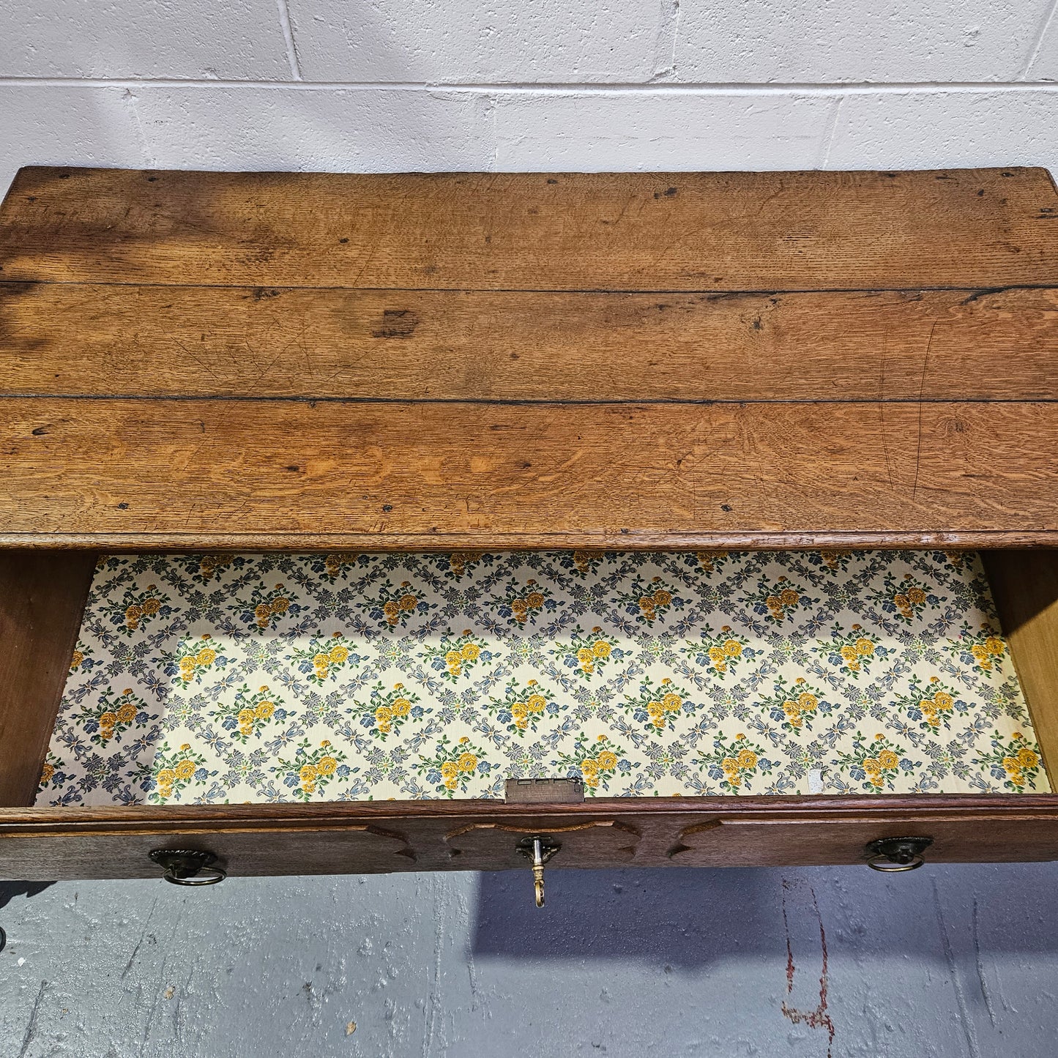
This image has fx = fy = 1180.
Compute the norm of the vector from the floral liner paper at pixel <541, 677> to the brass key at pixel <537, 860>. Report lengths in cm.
Approx. 19.1cm
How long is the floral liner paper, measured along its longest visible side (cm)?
Approx. 81.8cm
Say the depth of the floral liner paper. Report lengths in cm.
Approx. 102.4cm
